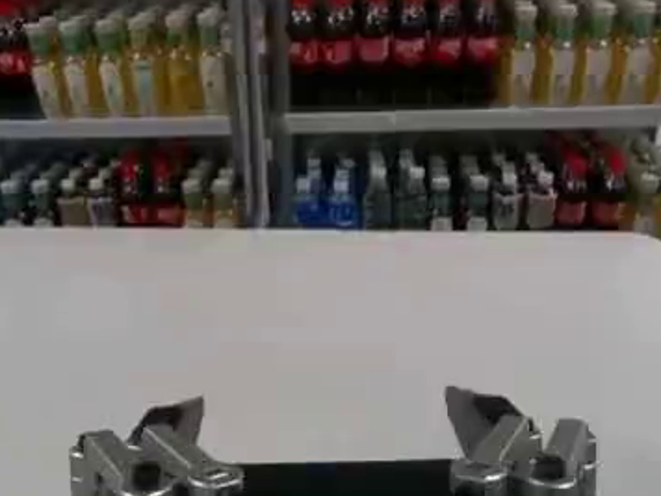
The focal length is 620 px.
The spot at pixel (479, 190) is how far from the camera? Use a full sentence.
The spot at pixel (479, 190) lies at roughly 1.33 m from the camera.

How far is the spot at pixel (101, 361) from me, looking through this camera? Use a full sentence.
Relative to the camera, the spot at pixel (101, 361) sits at a depth of 0.43 m.

Where along the depth axis is the spot at pixel (424, 125), counting from the camera? Use a full sentence.
The spot at pixel (424, 125) is at a depth of 1.28 m.

How far does the spot at pixel (622, 149) lie from the point of view of this shot? Use a full sentence.
The distance between the lens and the spot at pixel (622, 149) is 1.41 m.

